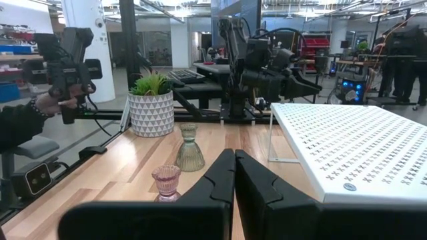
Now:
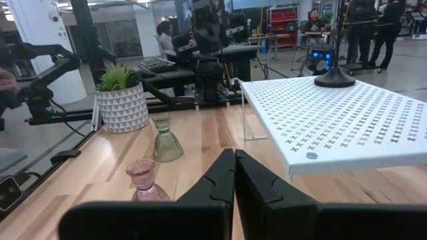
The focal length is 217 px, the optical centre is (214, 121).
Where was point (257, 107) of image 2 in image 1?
[288, 129]
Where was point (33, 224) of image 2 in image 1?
[56, 212]
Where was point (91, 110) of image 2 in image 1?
[120, 111]
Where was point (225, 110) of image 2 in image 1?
[250, 128]
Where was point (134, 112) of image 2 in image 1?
[161, 118]
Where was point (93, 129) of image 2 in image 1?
[121, 129]
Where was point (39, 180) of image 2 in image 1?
[67, 171]
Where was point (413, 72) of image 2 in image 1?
out of view
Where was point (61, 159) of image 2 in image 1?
[88, 153]
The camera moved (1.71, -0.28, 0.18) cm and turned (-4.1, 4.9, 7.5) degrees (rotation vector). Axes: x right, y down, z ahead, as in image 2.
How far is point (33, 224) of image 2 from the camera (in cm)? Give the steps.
Match in image 1: (56, 212)
Lens distortion: small
Without the rotation = (56, 212) rotated by (4.1, -4.9, -7.5) degrees = (45, 221)
Disparity in x = 45 - 33 = 12 px
Pixels from centre = 45 - 214 = -169 px
Depth = (focal length * move right - pixels from centre * move ahead) / disparity = (217 * 1.71 - (-169) * 0.18) / 12 = (371.07 - (-30.42)) / 12 = 401.49 / 12 = 33.5 cm
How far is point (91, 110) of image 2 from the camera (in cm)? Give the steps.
Match in image 1: (120, 111)
Lens distortion: small
Without the rotation = (120, 111) rotated by (4.1, -4.9, -7.5) degrees = (95, 109)
Disparity in x = 95 - 91 = 4 px, too small to triangulate
Depth: about 77.3 cm
